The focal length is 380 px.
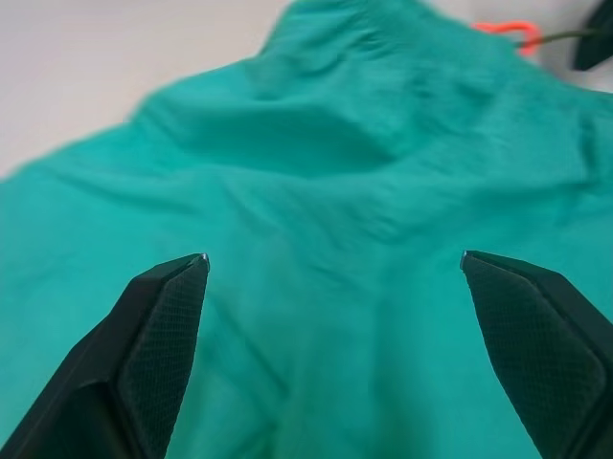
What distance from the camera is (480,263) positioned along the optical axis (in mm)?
98

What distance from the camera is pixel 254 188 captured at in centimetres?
20.7

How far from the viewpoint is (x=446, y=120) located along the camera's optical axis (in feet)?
0.78

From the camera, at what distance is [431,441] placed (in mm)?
135

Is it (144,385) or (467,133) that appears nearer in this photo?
(144,385)

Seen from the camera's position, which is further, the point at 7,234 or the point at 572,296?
the point at 7,234

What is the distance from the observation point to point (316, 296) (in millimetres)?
176

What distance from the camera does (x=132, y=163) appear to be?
0.765 ft

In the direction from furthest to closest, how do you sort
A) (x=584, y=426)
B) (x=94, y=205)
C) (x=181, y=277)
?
(x=94, y=205) → (x=181, y=277) → (x=584, y=426)

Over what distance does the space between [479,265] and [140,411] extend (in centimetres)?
8.4

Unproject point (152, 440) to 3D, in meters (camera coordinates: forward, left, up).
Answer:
(0.068, 0.028, -0.038)

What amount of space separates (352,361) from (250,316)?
49 mm

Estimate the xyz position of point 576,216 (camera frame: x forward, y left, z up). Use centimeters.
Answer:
(19.8, -14.2, 0.8)

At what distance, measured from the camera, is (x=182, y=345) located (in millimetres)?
83

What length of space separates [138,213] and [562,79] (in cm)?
31.5

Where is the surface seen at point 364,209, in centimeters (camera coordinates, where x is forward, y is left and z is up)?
(19.9, -3.0, 1.1)

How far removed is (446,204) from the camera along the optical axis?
0.20m

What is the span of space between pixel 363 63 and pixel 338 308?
0.17 meters

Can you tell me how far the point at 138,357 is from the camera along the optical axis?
0.209 ft

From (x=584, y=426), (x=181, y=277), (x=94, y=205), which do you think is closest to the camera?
(x=584, y=426)

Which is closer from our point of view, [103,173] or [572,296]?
[572,296]

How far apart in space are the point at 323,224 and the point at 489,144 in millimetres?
115
